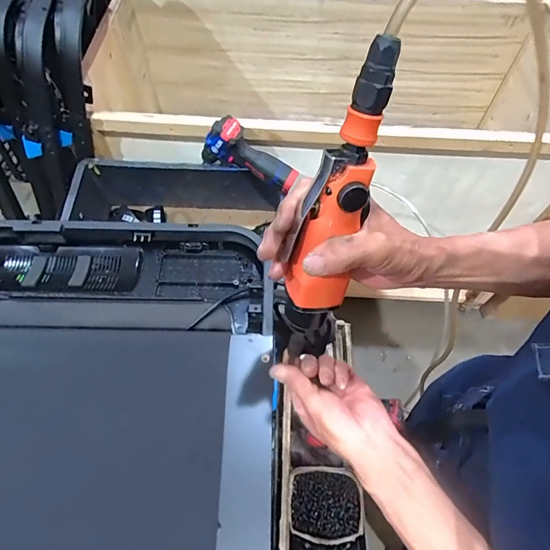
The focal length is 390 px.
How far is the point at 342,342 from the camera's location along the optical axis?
837 millimetres

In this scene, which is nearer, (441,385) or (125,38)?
(441,385)

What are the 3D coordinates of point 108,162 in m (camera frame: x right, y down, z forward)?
(-0.373, -0.251, 0.868)

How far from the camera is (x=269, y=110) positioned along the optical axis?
1.455 meters

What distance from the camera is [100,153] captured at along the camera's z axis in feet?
2.958

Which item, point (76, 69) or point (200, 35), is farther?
point (200, 35)

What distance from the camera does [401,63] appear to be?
133.5cm

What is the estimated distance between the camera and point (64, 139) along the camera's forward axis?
32.48 inches

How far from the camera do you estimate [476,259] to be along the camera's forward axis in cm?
34.9

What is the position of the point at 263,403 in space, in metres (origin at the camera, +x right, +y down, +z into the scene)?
(-0.014, 0.151, 0.457)

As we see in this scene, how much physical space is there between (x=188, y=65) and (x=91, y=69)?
46.0 cm

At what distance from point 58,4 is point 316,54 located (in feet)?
2.637

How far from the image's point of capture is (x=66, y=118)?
31.27 inches

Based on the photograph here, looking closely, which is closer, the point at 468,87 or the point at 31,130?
the point at 31,130

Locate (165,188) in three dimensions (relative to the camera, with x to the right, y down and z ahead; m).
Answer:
(-0.271, -0.214, 0.958)

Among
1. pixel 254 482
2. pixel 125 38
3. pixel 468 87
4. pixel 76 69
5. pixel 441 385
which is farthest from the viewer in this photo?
pixel 468 87

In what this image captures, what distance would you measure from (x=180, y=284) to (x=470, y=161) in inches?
28.69

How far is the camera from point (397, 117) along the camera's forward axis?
148.2 cm

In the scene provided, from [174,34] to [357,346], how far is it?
1221 mm

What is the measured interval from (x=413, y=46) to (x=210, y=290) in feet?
3.870

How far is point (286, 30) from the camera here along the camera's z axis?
120.5cm

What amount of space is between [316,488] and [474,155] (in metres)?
0.765

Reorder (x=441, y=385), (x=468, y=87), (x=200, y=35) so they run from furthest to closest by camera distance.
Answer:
(x=468, y=87) → (x=200, y=35) → (x=441, y=385)
